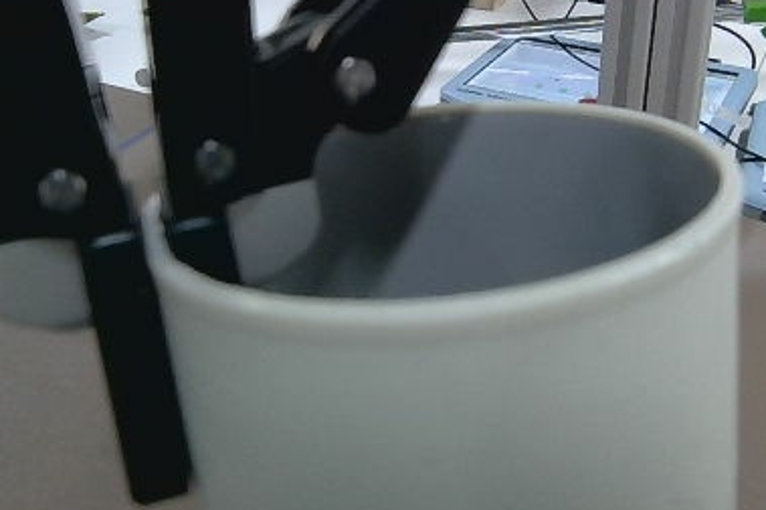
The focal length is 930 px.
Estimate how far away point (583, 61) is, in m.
1.069
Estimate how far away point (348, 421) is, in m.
0.110
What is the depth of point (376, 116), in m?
0.134
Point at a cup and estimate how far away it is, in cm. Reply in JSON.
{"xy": [465, 403], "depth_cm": 10.8}
